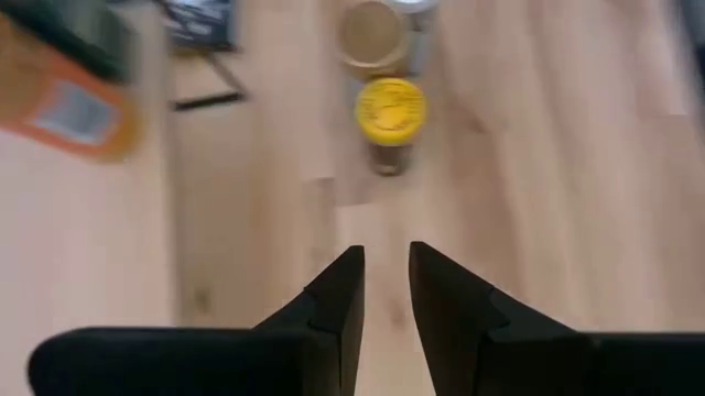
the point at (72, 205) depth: 8.6 in
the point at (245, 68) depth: 15.4 in
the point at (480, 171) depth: 13.8 in
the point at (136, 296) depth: 8.1 in
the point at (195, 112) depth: 15.2 in
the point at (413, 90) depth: 10.1 in
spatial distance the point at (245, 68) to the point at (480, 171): 10.8 in
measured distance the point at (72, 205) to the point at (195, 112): 7.6 in
